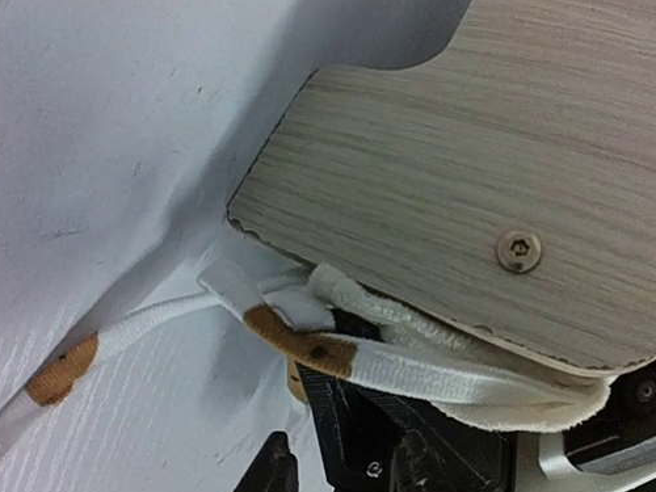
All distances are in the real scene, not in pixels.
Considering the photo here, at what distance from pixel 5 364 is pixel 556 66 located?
0.647ft

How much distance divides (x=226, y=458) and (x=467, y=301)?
0.157 metres

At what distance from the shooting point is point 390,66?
0.210m

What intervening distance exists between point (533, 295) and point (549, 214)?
2.4 centimetres

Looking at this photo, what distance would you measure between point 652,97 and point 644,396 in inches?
3.79

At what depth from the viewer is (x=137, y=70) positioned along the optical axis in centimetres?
11.1

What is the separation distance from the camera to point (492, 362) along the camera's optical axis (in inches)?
4.45

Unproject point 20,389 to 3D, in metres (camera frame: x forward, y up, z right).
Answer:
(0.108, -0.044, -0.092)

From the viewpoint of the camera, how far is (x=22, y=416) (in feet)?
0.364

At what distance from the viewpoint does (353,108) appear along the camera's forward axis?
0.154 m

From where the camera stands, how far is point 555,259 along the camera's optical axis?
4.29 inches

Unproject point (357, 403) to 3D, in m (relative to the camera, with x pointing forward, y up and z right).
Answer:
(0.151, -0.055, 0.010)

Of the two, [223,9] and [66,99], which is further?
[223,9]

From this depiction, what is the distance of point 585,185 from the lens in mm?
113

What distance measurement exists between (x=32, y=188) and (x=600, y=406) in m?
0.161

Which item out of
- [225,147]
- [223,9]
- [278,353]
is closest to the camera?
[223,9]

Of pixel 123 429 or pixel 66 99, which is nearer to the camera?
pixel 66 99

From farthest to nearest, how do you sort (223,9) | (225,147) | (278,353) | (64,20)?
(278,353), (225,147), (223,9), (64,20)

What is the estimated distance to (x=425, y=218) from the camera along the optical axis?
5.01 inches

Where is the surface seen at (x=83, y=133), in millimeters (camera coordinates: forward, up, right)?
(105, 29, -65)

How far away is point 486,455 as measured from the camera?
0.439 feet

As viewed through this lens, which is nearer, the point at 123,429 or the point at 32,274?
the point at 32,274

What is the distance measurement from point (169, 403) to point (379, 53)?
0.180 meters
